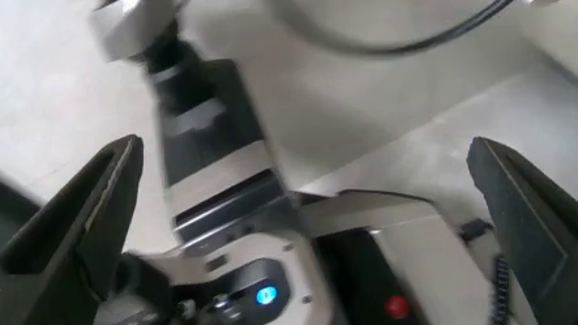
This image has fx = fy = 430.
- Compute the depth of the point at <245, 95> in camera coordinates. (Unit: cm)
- about 60.9 cm
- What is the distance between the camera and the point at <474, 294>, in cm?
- about 58.2 cm
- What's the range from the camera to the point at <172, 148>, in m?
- about 0.585 m
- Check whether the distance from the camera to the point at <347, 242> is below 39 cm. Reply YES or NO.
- NO
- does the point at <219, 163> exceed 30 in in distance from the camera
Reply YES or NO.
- NO
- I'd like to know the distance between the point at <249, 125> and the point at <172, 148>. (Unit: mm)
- about 114 mm
